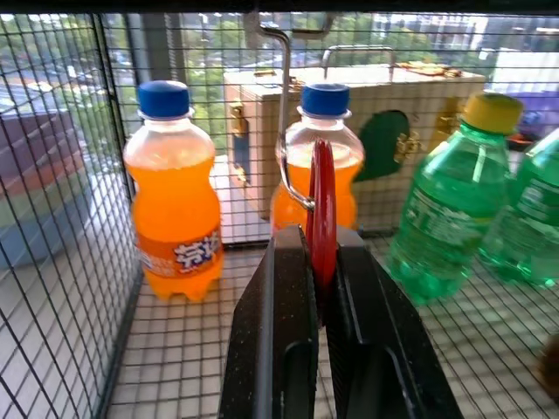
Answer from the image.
### How far are the spot at 497,117 and the spot at 278,277 from each other in cm?
~20 cm

### How far are the spot at 220,288 and the spot at 209,314 from each other in cm?
~3 cm

### How far are the spot at 338,371 and the spot at 200,338 from each other in cm?
~19 cm

### Please report the distance between the lens and the spot at 203,347. Answer in cm.
~23 cm

